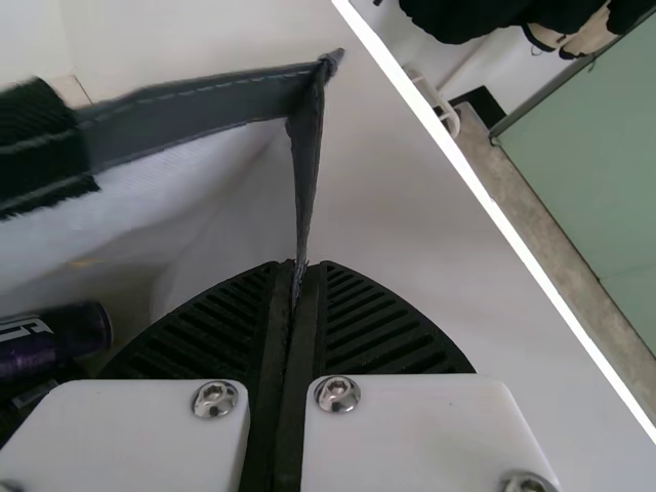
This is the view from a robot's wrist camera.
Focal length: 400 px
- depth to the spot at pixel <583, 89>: 1.71 meters
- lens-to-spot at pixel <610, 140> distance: 1.71 meters
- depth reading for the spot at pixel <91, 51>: 0.43 meters
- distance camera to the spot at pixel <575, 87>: 1.73 meters
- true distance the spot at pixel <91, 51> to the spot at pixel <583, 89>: 1.91 meters
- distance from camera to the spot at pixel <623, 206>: 1.78 meters
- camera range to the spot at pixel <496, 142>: 2.05 meters
